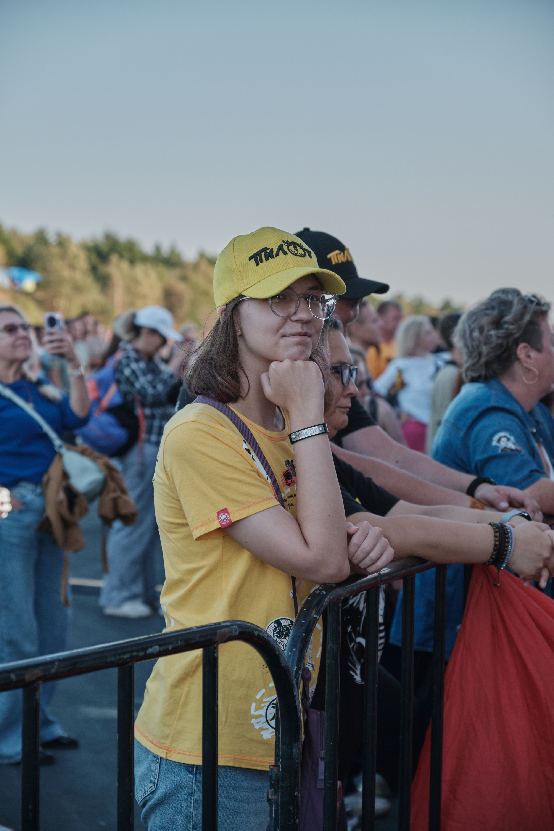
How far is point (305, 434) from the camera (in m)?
2.98
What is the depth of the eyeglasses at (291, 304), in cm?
309.0
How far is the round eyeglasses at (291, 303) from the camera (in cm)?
309.0
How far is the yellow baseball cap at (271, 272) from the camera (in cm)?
309.0
